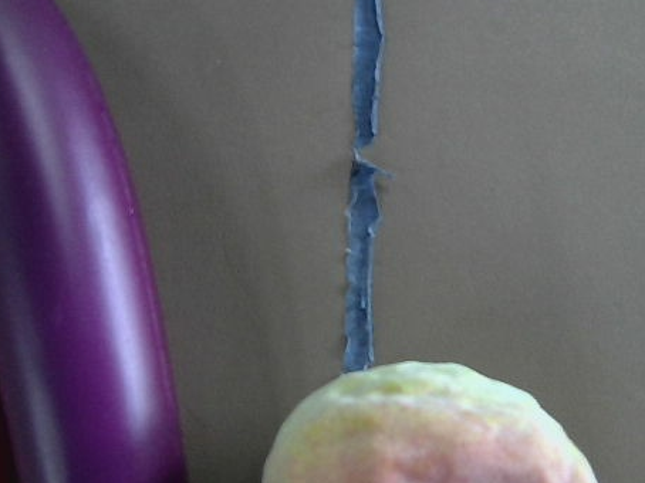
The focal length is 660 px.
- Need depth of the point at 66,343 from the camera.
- ~15.3 cm
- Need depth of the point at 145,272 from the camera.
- ~16.9 cm
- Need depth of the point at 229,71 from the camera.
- ~19.8 cm
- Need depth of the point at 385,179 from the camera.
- ~19.1 cm
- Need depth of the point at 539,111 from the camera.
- ~19.1 cm
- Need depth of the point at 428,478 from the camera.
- ~13.7 cm
